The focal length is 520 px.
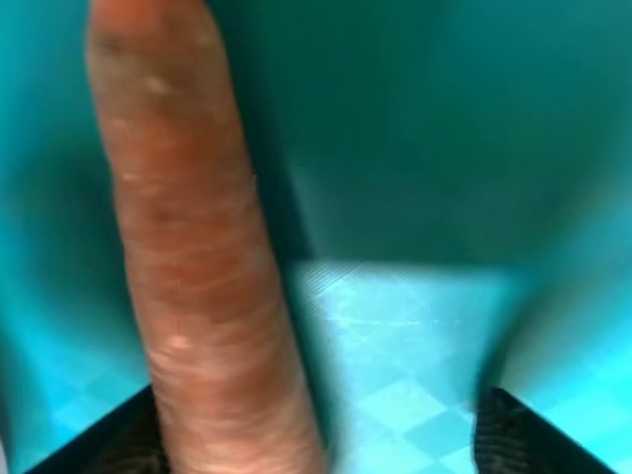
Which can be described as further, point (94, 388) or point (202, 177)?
point (94, 388)

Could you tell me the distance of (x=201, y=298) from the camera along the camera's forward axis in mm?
66

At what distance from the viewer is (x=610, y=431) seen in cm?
10.0

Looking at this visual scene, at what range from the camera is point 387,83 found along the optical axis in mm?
64

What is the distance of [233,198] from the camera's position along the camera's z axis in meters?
0.064

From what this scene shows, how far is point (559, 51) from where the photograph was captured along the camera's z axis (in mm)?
61

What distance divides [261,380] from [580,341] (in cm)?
5.5

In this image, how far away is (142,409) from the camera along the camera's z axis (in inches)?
3.19

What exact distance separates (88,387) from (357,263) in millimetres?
59

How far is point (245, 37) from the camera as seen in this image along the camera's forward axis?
0.062 meters

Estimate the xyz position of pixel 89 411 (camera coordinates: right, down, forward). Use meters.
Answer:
(-0.045, 0.034, 0.104)

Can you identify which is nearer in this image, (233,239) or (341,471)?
(233,239)

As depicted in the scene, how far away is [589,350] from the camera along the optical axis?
0.088 metres

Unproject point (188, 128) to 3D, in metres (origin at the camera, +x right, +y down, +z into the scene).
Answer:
(-0.014, -0.012, 0.059)

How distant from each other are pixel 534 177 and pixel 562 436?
0.037 metres

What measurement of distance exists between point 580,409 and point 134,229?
86 millimetres

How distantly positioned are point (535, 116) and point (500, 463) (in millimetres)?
54

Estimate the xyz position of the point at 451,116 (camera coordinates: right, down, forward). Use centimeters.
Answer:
(1.8, -1.6, 6.6)

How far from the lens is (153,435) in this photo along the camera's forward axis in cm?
8.2

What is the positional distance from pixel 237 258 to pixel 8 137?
0.036 meters
